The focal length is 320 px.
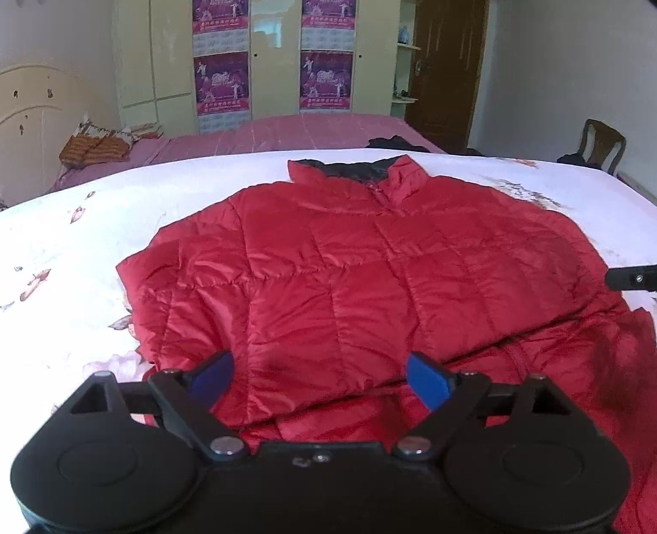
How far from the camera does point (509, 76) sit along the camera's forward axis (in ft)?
7.092

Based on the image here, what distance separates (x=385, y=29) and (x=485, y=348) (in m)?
2.396

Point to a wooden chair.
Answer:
[602,140]

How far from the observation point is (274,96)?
76.77 inches

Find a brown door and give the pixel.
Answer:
(449, 67)

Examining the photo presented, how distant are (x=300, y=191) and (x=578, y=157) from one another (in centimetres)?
229.0

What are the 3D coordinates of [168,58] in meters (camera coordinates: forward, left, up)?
(1.536, 1.003, 1.340)

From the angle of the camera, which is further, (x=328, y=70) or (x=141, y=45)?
(x=328, y=70)

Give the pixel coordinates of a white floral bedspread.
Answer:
[66,263]

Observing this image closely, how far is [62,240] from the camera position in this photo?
266 millimetres

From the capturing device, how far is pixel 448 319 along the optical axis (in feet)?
0.581

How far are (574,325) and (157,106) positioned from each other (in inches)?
89.93

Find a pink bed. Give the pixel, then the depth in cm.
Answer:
[287,131], 149.4 cm

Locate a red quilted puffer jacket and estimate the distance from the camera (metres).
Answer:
(372, 280), 0.200 metres

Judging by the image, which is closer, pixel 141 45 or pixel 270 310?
pixel 270 310

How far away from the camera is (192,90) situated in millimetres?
1732

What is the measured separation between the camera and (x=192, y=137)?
154.5cm

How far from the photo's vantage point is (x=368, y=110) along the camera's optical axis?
217.5 cm

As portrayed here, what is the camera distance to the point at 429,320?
0.580 ft

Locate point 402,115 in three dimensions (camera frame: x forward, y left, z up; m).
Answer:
(2.567, -0.651, 1.340)

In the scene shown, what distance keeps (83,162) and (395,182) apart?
141.0 centimetres
